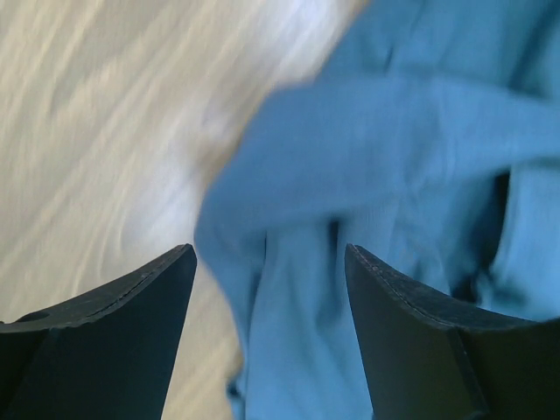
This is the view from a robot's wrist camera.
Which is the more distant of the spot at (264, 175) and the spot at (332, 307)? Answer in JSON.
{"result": "spot at (332, 307)"}

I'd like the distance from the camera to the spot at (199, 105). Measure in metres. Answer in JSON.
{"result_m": 0.203}

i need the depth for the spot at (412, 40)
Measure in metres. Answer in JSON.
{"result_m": 0.197}

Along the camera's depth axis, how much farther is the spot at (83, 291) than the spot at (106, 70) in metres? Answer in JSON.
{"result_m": 0.032}

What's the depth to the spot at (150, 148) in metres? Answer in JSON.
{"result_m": 0.207}

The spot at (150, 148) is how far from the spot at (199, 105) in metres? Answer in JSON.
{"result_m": 0.040}

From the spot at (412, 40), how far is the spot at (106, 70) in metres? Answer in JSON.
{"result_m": 0.177}

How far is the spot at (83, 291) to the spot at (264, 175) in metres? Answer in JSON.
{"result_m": 0.147}

